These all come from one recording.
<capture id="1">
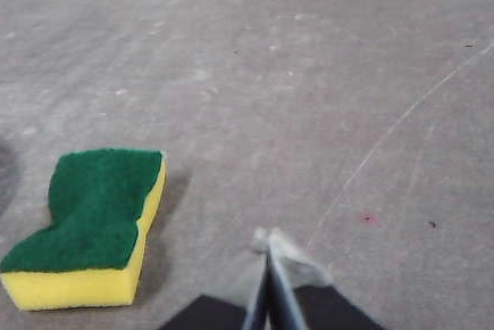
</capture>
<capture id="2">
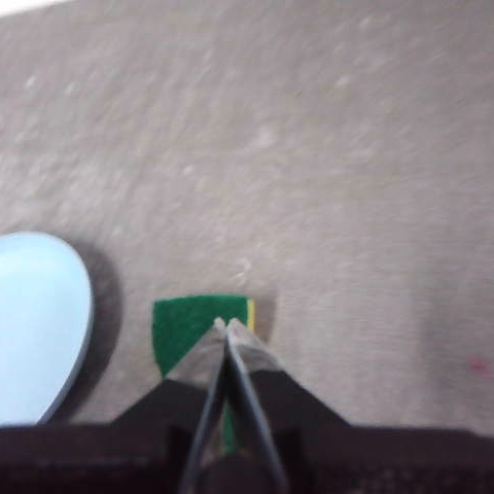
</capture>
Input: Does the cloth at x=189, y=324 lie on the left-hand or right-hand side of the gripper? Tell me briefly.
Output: Hmm, left.
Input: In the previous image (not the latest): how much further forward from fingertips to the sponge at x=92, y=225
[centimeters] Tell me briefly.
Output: 12.9 cm forward.
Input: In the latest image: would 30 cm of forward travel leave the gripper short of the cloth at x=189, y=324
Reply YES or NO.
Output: NO
